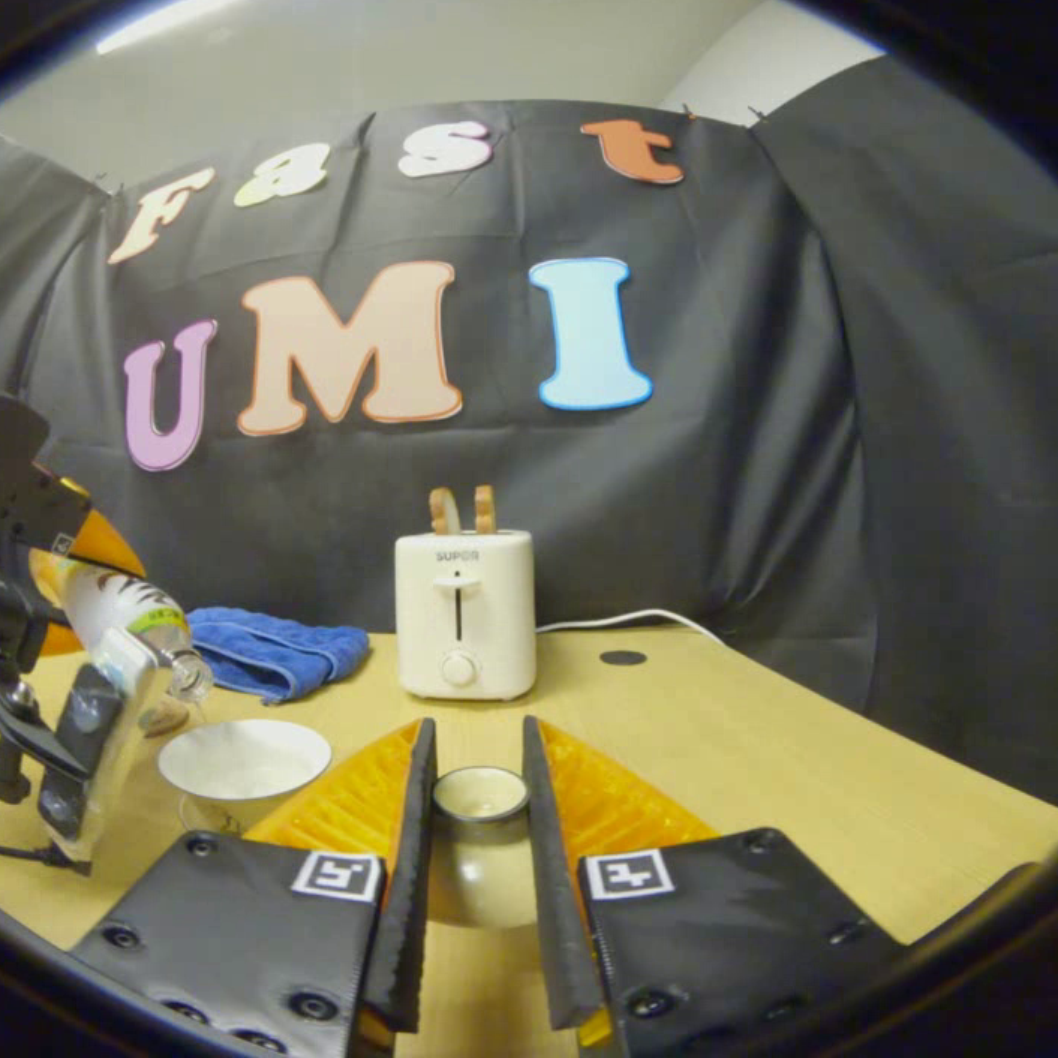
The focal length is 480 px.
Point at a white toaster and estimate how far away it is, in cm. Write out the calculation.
Pixel: (465, 613)
Edges: (396, 618), (533, 614)
Size in the image = √((533 - 396)² + (618 - 614)²) = 137 px
True size ≈ 13.6 cm
Distance = focal length · true size / size in the image = 480 · 13.6 / 137 = 47.6 cm
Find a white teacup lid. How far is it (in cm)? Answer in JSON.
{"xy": [480, 848], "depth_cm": 9.4}
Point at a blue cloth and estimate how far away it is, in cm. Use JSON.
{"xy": [270, 651], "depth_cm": 47.4}
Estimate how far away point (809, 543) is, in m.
0.685
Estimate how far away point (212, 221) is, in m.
0.758
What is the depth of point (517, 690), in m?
0.448
